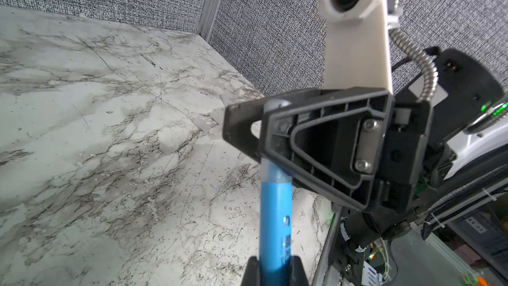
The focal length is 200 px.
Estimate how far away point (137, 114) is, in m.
0.356
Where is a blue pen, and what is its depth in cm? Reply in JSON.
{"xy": [275, 193], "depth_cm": 8.7}
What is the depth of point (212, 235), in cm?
28.8
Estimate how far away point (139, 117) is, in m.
0.353
